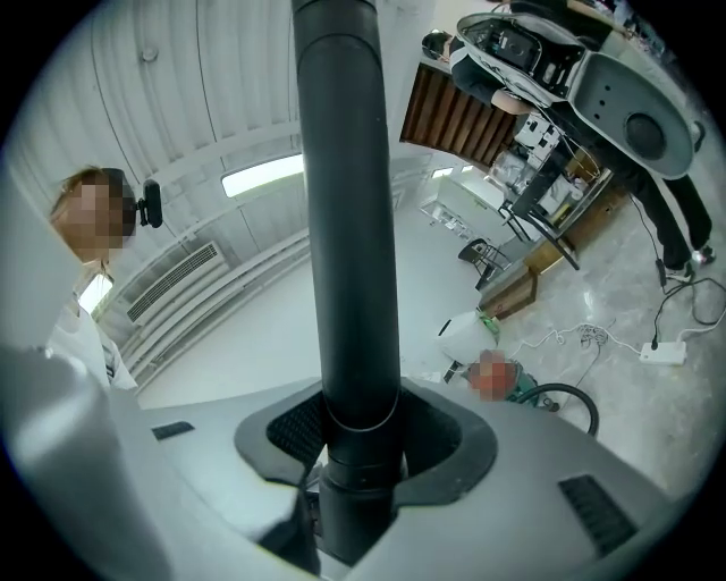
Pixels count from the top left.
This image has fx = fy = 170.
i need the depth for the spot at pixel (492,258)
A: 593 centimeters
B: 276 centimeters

B

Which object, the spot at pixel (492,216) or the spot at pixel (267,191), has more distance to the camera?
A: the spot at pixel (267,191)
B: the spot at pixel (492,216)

B

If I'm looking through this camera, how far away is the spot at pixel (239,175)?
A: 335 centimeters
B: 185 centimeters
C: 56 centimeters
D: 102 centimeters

D

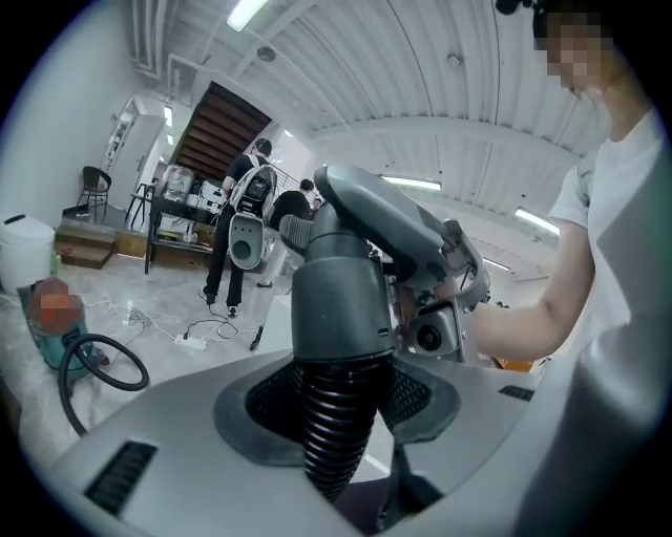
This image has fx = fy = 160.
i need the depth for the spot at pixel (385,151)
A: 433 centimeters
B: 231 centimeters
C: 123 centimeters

B

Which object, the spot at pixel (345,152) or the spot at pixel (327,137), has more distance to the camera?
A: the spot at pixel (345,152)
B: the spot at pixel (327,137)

A

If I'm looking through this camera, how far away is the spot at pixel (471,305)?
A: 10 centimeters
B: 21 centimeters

A

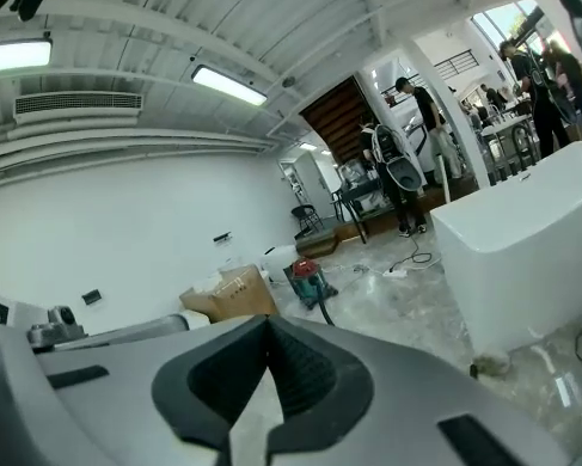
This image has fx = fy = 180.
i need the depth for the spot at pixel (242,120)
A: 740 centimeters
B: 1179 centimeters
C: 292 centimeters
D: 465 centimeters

C

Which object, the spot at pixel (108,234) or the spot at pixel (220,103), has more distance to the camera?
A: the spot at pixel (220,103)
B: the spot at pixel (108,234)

A

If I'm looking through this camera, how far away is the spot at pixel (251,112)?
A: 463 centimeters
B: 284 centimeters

B

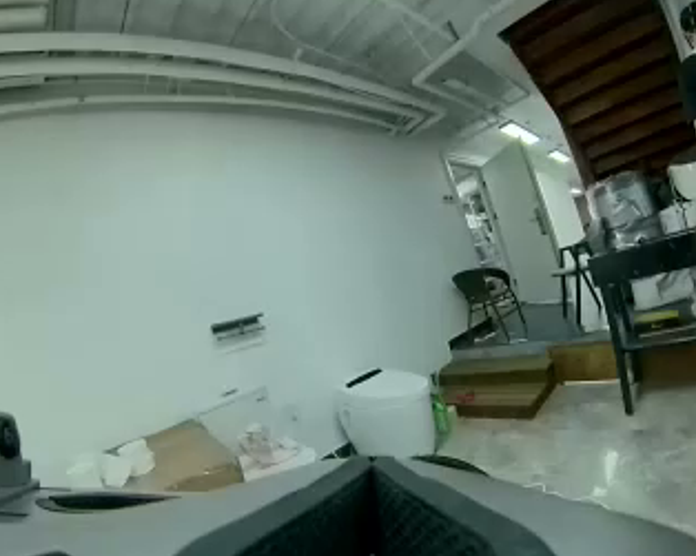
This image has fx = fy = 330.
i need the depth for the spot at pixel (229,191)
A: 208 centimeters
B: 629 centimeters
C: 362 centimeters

A

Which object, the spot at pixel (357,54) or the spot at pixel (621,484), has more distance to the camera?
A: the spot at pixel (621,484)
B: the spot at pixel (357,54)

B

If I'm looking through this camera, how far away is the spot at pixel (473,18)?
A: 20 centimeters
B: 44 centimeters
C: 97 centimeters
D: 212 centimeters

D

